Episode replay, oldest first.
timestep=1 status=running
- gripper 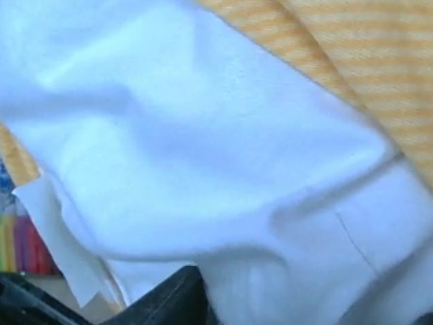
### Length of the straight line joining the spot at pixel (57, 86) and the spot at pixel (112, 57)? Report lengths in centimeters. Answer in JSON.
{"answer_cm": 1.5}

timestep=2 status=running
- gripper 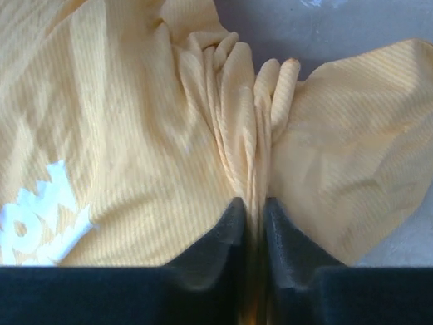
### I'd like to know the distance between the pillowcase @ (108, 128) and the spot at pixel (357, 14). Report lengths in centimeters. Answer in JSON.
{"answer_cm": 21.9}

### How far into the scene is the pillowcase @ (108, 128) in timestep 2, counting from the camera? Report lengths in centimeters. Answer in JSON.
{"answer_cm": 17.0}

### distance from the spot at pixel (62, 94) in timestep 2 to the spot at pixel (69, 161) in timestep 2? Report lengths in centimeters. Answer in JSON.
{"answer_cm": 3.5}

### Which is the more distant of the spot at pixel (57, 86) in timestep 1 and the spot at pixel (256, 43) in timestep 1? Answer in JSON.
{"answer": "spot at pixel (57, 86) in timestep 1"}

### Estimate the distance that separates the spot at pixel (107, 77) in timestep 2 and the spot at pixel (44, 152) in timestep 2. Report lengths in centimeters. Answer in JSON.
{"answer_cm": 5.2}

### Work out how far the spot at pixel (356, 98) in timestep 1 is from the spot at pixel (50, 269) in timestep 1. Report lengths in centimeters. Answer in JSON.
{"answer_cm": 35.7}

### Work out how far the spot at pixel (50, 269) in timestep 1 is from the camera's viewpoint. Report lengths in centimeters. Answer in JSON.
{"answer_cm": 42.1}

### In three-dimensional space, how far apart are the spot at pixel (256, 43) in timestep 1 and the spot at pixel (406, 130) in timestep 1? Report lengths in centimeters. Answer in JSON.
{"answer_cm": 3.2}

